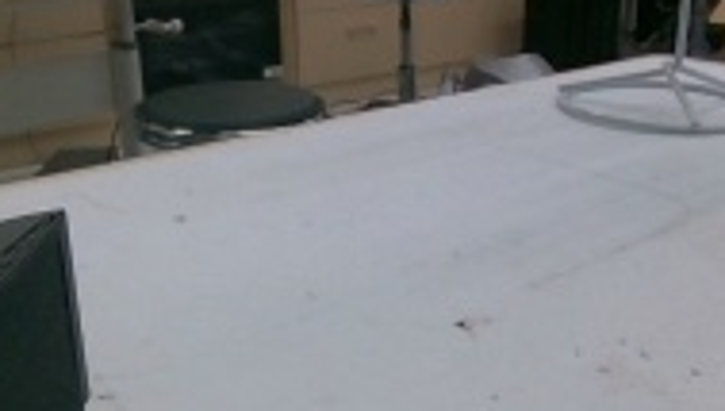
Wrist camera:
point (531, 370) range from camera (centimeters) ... 25.3
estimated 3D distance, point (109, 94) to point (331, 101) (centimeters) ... 108.3
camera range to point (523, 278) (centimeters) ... 31.5
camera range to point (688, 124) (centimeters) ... 51.8
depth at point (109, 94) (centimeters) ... 208.2
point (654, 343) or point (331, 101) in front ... point (654, 343)
